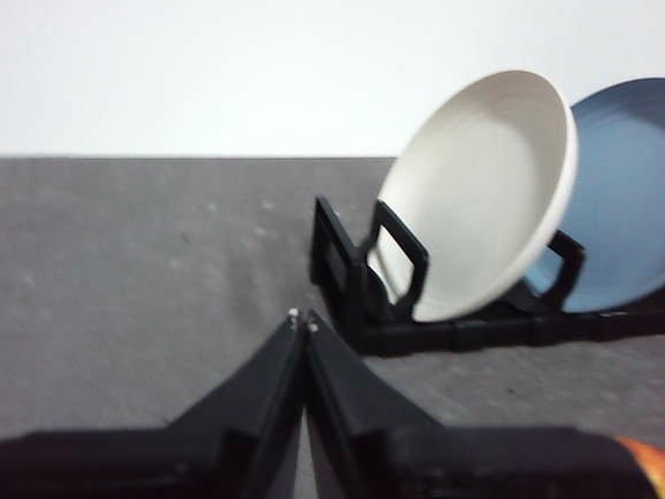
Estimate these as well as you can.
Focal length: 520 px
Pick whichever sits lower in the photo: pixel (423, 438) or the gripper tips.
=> Pixel (423, 438).
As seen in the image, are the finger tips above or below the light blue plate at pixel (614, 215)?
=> Below.
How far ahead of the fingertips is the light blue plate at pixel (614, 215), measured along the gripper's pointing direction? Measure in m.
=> 0.295 m.
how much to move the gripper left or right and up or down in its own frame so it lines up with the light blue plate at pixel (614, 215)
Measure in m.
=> Right 0.249 m / down 0.073 m.
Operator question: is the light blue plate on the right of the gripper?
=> Yes.
